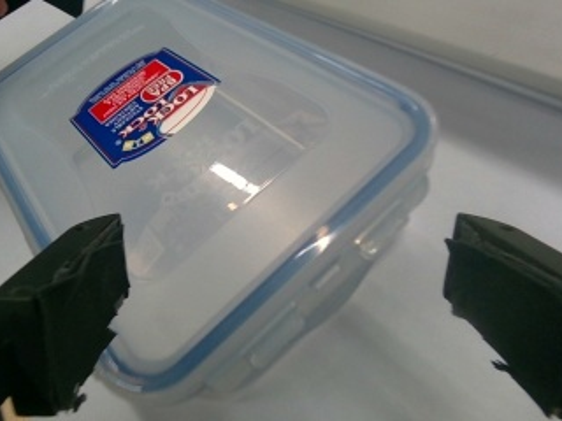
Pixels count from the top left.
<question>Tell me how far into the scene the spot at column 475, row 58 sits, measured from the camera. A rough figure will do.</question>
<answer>~20 centimetres</answer>
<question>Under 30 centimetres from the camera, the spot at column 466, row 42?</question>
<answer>Yes</answer>
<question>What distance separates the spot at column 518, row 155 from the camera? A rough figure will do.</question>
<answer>~18 centimetres</answer>
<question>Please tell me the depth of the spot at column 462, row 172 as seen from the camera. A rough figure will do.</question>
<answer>~18 centimetres</answer>
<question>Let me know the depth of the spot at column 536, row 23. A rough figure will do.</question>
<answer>~20 centimetres</answer>
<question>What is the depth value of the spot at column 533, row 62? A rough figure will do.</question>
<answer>~19 centimetres</answer>
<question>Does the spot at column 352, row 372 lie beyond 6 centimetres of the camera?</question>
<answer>Yes</answer>
